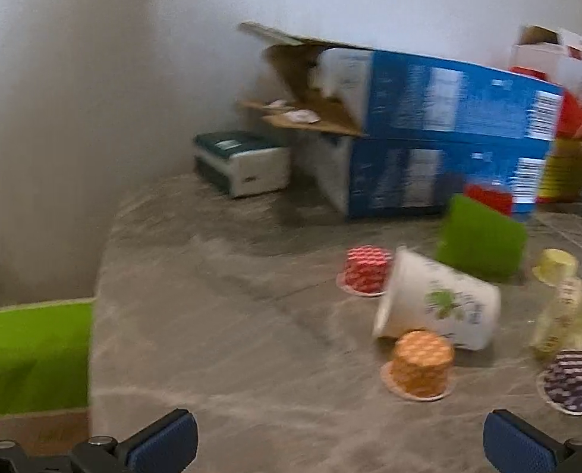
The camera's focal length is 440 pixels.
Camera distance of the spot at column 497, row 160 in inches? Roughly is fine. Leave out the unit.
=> 22
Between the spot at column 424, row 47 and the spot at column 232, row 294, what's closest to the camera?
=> spot at column 232, row 294
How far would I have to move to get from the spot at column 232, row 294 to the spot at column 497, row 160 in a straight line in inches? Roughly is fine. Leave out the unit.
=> 16
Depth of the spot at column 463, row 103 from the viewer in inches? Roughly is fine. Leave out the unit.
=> 20
